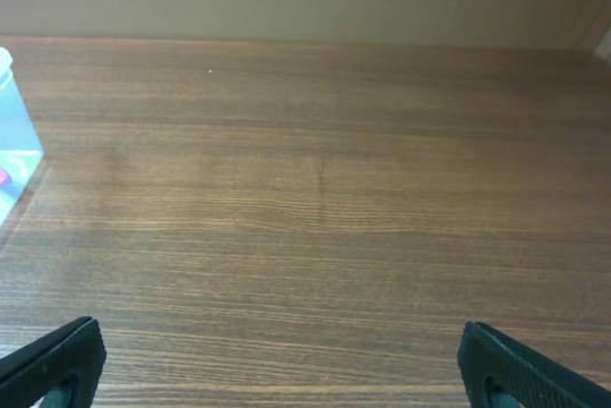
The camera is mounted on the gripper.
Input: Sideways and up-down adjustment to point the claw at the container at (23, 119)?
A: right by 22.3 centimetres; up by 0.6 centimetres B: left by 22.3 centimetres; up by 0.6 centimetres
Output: B
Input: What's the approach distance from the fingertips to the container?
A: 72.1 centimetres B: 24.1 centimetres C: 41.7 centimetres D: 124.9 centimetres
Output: B
